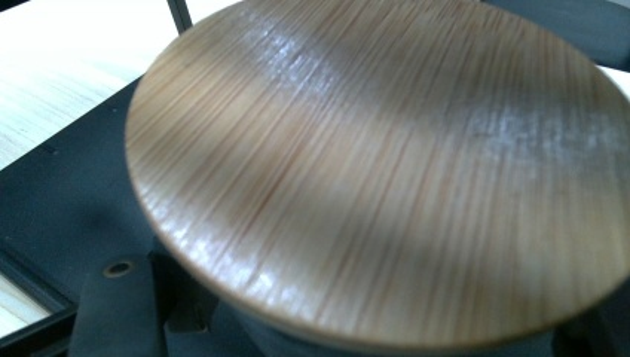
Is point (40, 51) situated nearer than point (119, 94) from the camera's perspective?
No

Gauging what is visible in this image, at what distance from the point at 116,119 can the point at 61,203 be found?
6.9 cm

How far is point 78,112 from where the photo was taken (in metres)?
0.245

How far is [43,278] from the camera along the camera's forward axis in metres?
0.157

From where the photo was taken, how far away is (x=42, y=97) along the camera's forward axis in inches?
10.04

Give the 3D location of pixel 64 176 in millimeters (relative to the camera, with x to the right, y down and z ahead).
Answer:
(-152, -1, 195)

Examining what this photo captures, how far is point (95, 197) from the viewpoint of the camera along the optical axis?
18.6 centimetres

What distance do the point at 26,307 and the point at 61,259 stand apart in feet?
0.083

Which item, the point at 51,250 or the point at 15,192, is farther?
the point at 15,192

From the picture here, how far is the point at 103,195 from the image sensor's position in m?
0.187

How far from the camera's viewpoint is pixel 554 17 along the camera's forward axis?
808mm

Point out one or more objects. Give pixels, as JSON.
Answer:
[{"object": "round wooden lid", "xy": [379, 162]}]

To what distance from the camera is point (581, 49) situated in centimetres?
72.0

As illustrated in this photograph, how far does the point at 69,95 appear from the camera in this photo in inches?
10.13

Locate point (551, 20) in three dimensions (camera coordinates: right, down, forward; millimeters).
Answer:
(591, -393, 797)

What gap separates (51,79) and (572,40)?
97.3 cm

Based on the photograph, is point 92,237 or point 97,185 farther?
point 97,185

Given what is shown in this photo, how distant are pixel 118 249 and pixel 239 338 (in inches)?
3.18
